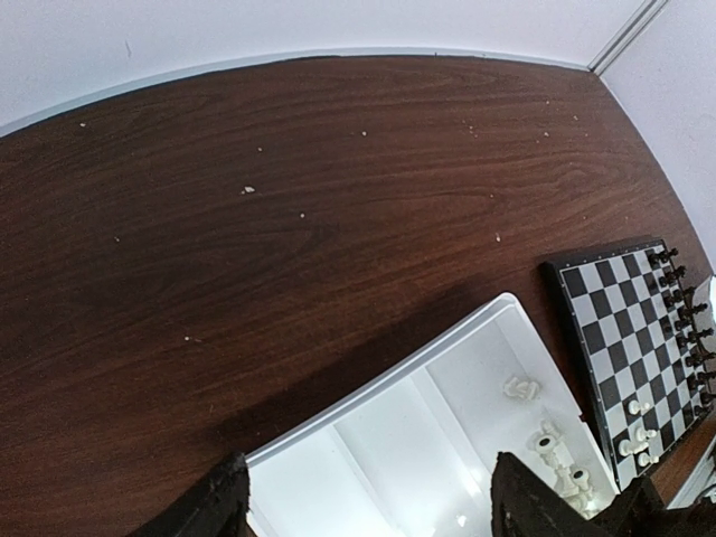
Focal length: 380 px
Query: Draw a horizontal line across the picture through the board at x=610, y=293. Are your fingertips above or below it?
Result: The fingertips appear below the board at x=610, y=293 in the picture.
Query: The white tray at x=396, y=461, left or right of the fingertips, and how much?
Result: Just about 0.8 in right.
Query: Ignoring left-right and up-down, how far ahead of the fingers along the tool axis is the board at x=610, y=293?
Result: 10.9 in ahead.
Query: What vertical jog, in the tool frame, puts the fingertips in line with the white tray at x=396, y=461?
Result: You'd move 6.1 in down.
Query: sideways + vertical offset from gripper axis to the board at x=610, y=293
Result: It's 10.9 in right and 3.3 in down in the gripper's frame.
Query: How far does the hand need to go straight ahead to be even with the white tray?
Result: About 5.0 in.
